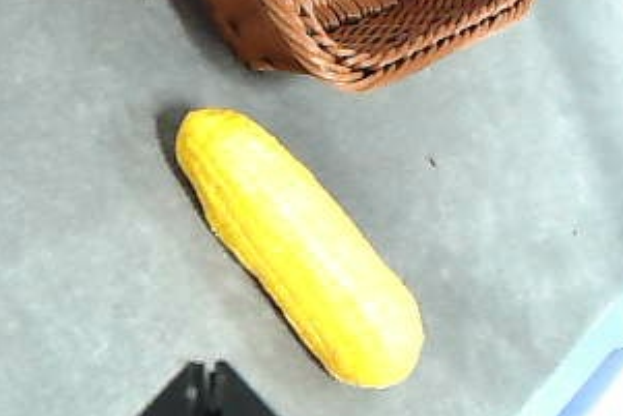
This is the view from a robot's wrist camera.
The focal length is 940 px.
How wide do my fingers need to spread to hold the yellow corn cob (mm)? Roughly is fine. Around 42 millimeters
Measure longest side of the yellow corn cob. (in mm) Roughly is fine. Around 132 millimeters
Estimate how far from the lens the yellow corn cob is. (in mm) Roughly is fine. Around 349 millimeters
